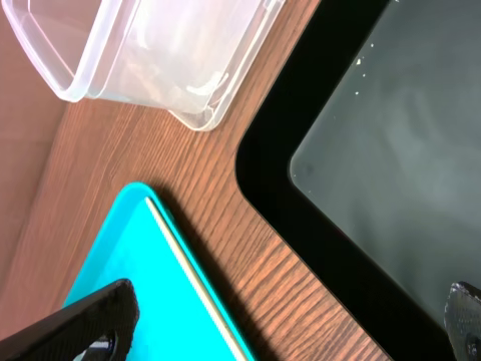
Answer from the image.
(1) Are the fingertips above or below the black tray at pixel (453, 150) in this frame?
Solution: Below
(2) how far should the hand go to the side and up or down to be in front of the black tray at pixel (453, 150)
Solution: Right by 8.2 cm, up by 1.7 cm
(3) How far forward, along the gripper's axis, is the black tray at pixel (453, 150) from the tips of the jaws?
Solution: ~8.3 cm
